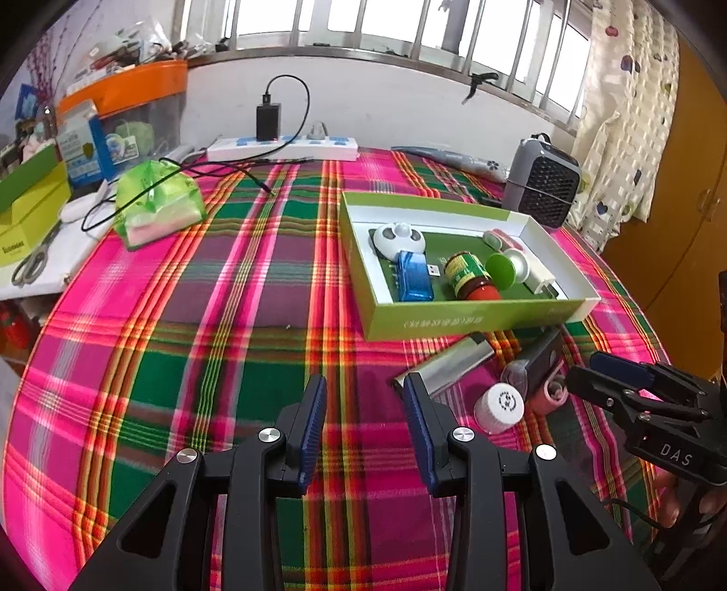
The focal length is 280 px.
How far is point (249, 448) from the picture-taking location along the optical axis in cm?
6.9

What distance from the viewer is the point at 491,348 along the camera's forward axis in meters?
0.175

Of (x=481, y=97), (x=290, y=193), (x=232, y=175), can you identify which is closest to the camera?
(x=290, y=193)

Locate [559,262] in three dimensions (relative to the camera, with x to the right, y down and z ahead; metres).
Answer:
(0.223, -0.054, 0.258)

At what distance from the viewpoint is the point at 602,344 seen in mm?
210

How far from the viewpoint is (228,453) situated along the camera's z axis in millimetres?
70

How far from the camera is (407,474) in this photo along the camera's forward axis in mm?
124

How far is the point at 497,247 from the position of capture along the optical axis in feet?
0.895

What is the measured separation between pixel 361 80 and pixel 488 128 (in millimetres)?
352

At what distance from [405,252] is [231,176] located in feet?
0.933

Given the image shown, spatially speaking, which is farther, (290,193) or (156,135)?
(156,135)

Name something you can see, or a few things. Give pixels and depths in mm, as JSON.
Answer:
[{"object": "power strip", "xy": [282, 148], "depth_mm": 380}, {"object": "green tissue pack", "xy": [157, 202], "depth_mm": 195}, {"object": "round white gadget", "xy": [399, 237], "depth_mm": 229}, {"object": "blue USB stick", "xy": [412, 276], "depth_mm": 201}, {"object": "silver lighter", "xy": [448, 364], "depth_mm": 162}, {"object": "white bottle", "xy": [499, 407], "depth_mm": 136}]

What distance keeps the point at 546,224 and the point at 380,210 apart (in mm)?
264

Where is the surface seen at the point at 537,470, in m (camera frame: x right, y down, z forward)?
(0.048, 0.044, 0.056)

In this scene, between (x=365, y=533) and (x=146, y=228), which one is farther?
(x=146, y=228)

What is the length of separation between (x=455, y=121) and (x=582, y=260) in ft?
1.547

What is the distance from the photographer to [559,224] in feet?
1.095

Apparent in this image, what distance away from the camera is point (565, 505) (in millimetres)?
45
